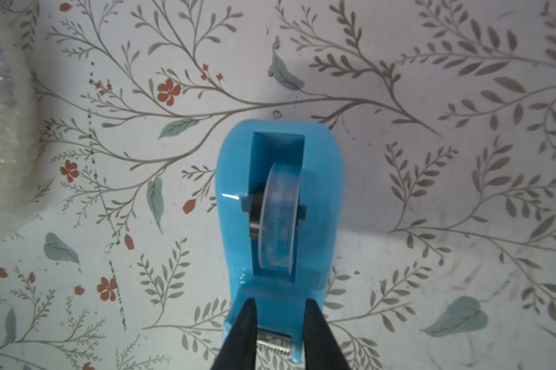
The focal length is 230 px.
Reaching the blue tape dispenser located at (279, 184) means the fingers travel zero centimetres to the left, five centimetres up and one centimetre forward.
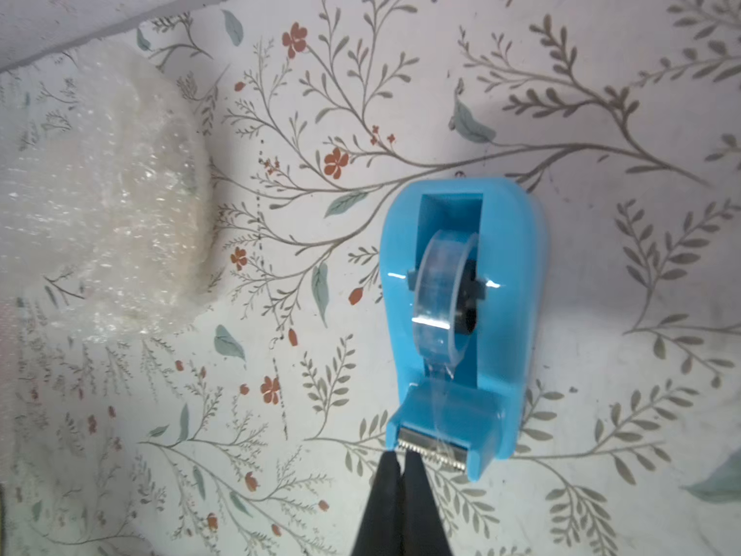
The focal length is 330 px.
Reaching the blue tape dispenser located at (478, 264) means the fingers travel two centimetres to the right, five centimetres up and three centimetres forward.
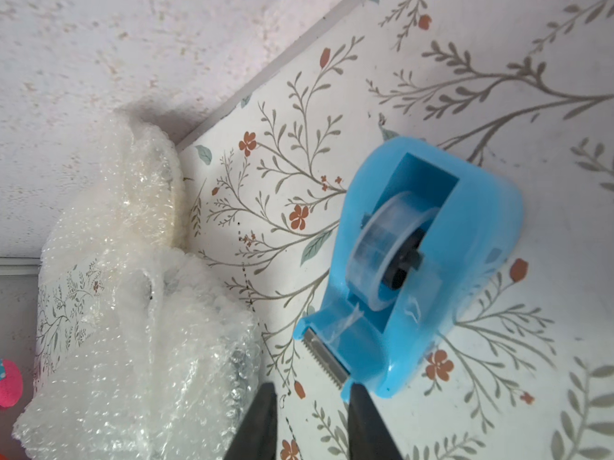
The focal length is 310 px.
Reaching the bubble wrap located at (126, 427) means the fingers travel eleven centimetres to the left, nine centimetres down and five centimetres forward.
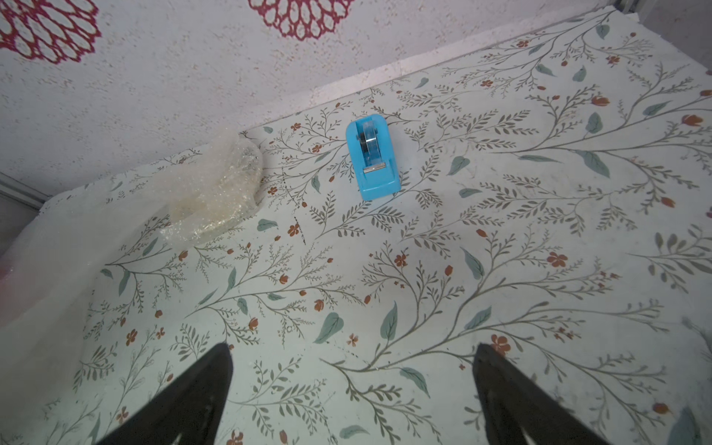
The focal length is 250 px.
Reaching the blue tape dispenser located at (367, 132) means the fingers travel one centimetre to the right, four centimetres up and twenty-five centimetres forward.
